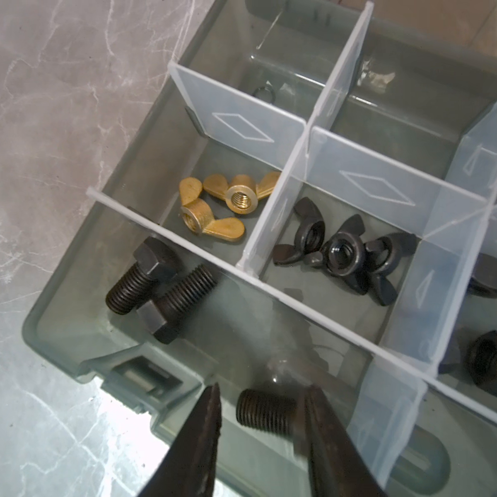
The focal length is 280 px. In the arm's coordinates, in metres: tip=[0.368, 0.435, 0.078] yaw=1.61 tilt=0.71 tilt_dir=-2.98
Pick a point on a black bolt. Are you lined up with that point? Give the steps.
Black bolt: at (264, 411)
Where the gripper would land, going straight down: (270, 368)
Gap right in the image ≈ -0.003 m
Gap up in the image ≈ -0.016 m
Image right, in the arm's axes = (cos(yaw), sin(yaw)) = (cos(1.61), sin(1.61)) = (-0.039, 0.999)
Image up, in the arm's axes = (-sin(yaw), cos(yaw)) = (-0.999, -0.039)
Move = gap right × image right + gap up × image up = -0.003 × (-0.039, 0.999) + (-0.016) × (-0.999, -0.039) = (0.016, -0.002) m
Target = tip + move = (0.368, 0.435) + (0.016, -0.002) = (0.384, 0.433) m
Length of the move = √(0.016² + (-0.002)²) = 0.016 m
Lined up (within 0.02 m)? 0.016 < 0.02, so yes
